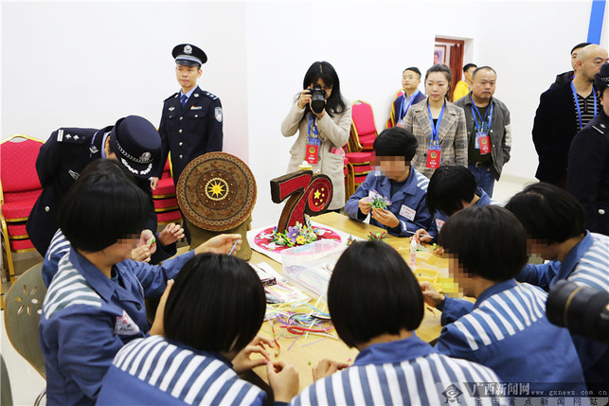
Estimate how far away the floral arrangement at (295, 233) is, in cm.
222.9
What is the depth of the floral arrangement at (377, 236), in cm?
226.0
